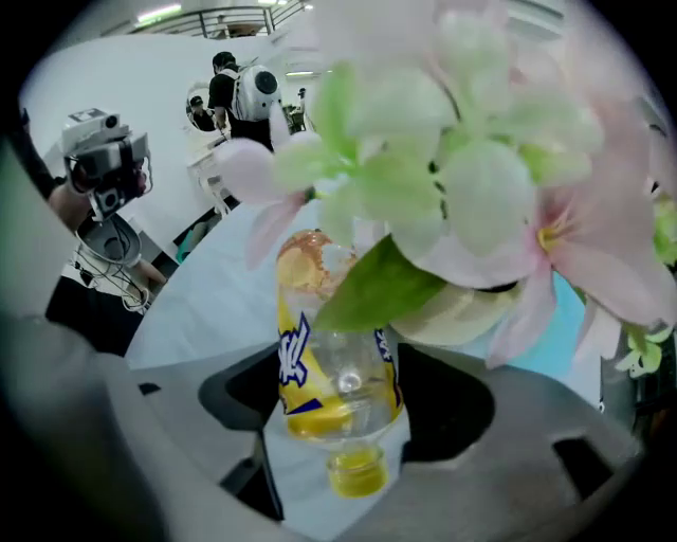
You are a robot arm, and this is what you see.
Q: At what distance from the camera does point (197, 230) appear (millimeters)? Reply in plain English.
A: The estimated depth of point (197, 230) from the camera is 1572 mm.
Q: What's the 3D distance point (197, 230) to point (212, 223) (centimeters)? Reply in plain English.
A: The Euclidean distance from point (197, 230) to point (212, 223) measures 22.2 cm.
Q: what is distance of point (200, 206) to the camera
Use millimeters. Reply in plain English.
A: Point (200, 206) sits 1672 mm from the camera.
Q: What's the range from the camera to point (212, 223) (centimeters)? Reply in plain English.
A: From the lens, point (212, 223) is about 174.3 cm away.
